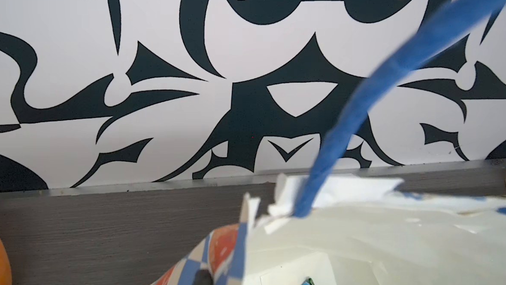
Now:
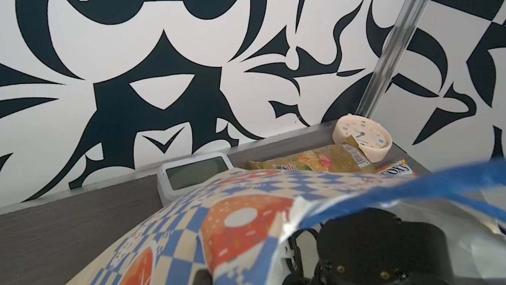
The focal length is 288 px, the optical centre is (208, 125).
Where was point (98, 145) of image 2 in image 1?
[225, 143]
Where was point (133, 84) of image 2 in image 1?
[270, 88]
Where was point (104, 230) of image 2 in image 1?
hidden
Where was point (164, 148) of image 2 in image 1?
[287, 156]
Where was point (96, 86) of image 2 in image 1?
[234, 85]
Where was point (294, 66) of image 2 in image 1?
[466, 86]
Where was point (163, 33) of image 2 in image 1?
[313, 36]
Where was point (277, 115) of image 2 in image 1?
[427, 142]
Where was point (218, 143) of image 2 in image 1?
[345, 162]
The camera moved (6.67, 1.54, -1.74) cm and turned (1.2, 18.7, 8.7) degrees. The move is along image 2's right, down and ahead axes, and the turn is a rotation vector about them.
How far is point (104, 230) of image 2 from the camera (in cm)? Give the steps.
Same point in image 1: hidden, so can't triangulate
Estimated depth ~ 45.8 cm
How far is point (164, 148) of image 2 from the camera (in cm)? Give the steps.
Same point in image 1: (287, 156)
Lens distortion: small
Without the rotation = (287, 156) rotated by (-1.2, -18.7, -8.7) degrees = (196, 156)
Shift in x = 196 - 164 = 32 px
Pixels from centre = 196 - 208 = -12 px
Depth = (focal length * move right - pixels from centre * move ahead) / shift = (288 * 6.67 - (-12) * (-1.74)) / 32 = (1920.96 - 20.88) / 32 = 1900.08 / 32 = 59.4 cm
